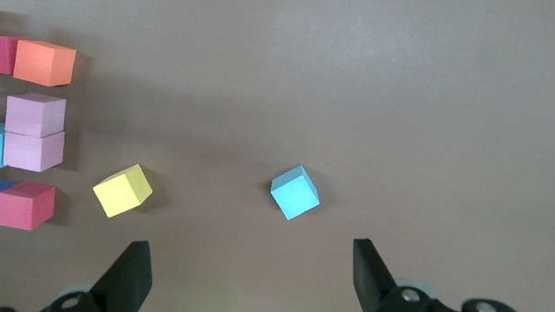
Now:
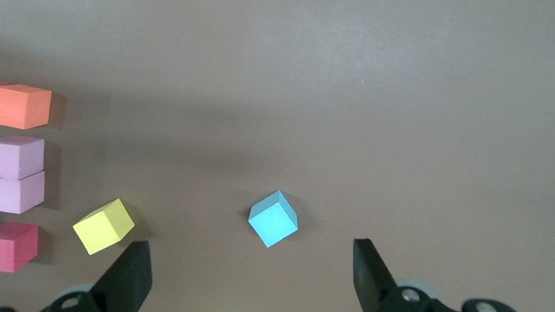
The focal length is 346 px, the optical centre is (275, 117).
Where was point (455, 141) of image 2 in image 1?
[483, 125]
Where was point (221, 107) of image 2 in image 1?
[248, 77]
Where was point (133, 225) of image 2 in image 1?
[151, 191]
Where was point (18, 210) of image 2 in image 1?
[38, 169]
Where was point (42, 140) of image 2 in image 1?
[64, 100]
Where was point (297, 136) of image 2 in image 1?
[323, 111]
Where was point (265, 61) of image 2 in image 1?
[297, 32]
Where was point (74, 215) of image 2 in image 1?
[92, 178]
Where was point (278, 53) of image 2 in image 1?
[310, 24]
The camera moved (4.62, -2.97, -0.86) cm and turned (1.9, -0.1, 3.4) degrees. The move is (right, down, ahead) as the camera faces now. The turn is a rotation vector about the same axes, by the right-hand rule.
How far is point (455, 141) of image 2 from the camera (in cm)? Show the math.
In image 1: (483, 125)
Lens distortion: small
Corrected for the turn = (483, 125) rotated by (-1.9, 0.1, -3.4) degrees = (484, 124)
Parallax in x = 484 - 455 = 29 px
Pixels from centre = 484 - 275 = 209 px
Depth = (focal length × move right - pixels from centre × move ahead) / parallax = (346 × 4.62 - 209 × (-0.86)) / 29 = (1598.52 - (-179.74)) / 29 = 1778.26 / 29 = 61.3 cm
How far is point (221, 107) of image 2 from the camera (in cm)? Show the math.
In image 1: (248, 77)
Lens distortion: small
Corrected for the turn = (248, 77) rotated by (-1.9, 0.1, -3.4) degrees = (247, 90)
Parallax in x = 247 - 221 = 26 px
Pixels from centre = 247 - 275 = -28 px
Depth = (focal length × move right - pixels from centre × move ahead) / parallax = (346 × 4.62 - (-28) × (-0.86)) / 26 = (1598.52 - 24.08) / 26 = 1574.44 / 26 = 60.6 cm
